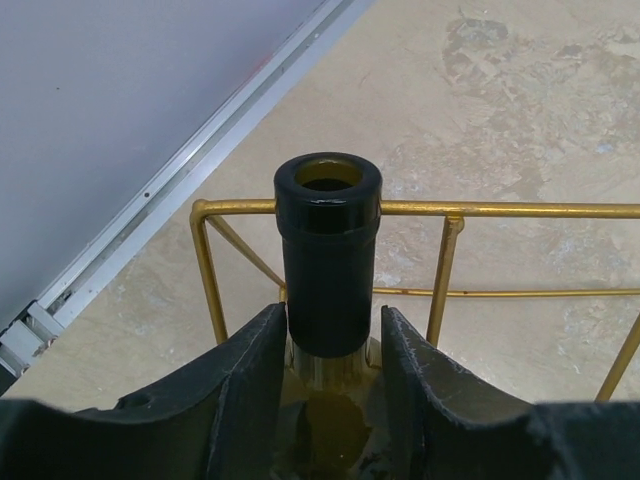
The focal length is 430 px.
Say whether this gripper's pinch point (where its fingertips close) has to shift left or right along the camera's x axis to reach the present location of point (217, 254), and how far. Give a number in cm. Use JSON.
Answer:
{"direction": "left", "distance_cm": 8.7}

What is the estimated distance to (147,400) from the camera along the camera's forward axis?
0.246 ft

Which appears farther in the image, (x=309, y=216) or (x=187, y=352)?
(x=187, y=352)

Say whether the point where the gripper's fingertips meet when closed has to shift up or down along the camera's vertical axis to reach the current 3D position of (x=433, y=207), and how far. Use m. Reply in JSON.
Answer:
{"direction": "up", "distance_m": 0.036}

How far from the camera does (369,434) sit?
0.475 ft

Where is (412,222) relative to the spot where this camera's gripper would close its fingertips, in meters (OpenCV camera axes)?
(0.072, -0.040, 0.203)

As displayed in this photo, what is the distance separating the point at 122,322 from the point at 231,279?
91 millimetres

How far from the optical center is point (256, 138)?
37.7 cm

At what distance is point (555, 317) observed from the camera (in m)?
0.33

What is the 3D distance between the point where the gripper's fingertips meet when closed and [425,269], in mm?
210

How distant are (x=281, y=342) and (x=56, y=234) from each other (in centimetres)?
30.5

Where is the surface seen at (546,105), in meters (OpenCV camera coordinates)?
(0.202, -0.120, 0.366)

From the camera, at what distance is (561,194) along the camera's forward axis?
0.35 meters

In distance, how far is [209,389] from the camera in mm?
80

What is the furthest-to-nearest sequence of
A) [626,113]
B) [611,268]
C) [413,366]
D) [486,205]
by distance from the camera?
[626,113] → [611,268] → [486,205] → [413,366]

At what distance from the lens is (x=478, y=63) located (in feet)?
1.24

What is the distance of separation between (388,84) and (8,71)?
10.63 inches

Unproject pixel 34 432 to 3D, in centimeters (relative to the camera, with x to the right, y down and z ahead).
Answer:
(-2.4, 1.6, 3.8)

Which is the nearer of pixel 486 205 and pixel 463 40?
pixel 486 205

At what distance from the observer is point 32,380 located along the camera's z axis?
34.6cm

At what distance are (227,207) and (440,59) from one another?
0.32m

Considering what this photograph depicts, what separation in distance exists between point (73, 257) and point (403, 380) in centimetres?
37.8

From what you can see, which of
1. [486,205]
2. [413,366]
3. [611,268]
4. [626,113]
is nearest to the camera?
[413,366]

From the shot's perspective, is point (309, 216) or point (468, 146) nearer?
point (309, 216)

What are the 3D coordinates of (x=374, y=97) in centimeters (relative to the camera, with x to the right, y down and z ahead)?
(4.9, -12.6, 37.8)

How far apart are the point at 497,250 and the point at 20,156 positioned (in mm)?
348

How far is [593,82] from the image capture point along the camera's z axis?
368 millimetres
